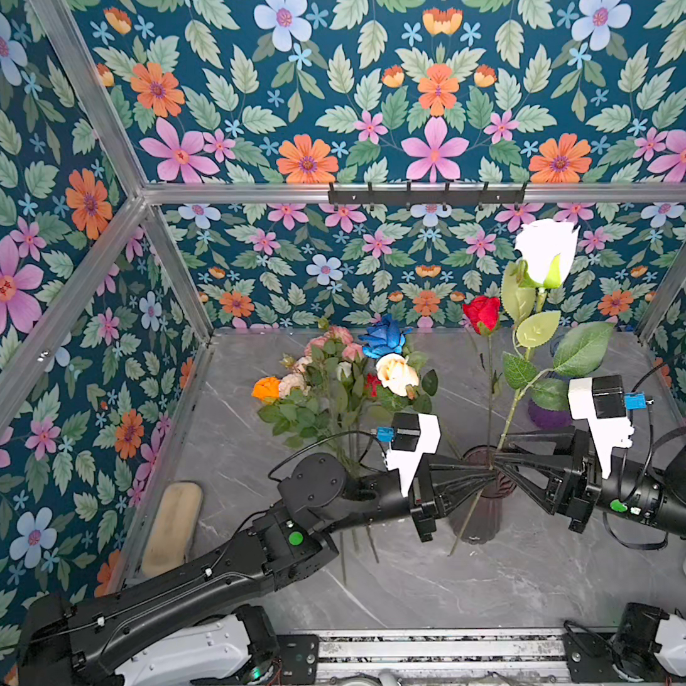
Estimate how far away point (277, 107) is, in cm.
82.7
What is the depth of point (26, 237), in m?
0.691
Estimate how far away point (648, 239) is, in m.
1.050
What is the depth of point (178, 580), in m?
0.461
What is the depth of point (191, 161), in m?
0.904
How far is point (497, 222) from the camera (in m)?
1.018
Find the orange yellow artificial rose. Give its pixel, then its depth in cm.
(267, 389), 105.0 cm
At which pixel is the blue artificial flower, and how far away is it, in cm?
(387, 337), 61.1 cm
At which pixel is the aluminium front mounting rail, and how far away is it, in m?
(428, 647), 0.772 m
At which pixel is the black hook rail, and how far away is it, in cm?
(477, 195), 93.8 cm
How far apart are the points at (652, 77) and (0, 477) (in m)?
1.205
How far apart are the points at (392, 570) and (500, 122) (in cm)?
85.1
